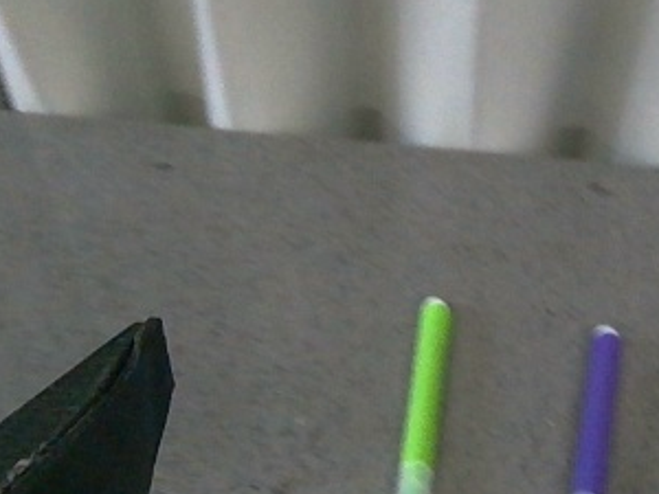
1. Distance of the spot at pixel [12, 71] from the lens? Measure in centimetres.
59.9 centimetres from the camera.
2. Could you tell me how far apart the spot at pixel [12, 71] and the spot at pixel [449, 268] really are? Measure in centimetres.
I get 31.9 centimetres.
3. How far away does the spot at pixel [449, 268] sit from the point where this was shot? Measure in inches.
Depth: 20.5 inches.
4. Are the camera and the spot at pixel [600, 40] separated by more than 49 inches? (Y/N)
N.
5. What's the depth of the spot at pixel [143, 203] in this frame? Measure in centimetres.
Close to 57.2 centimetres.
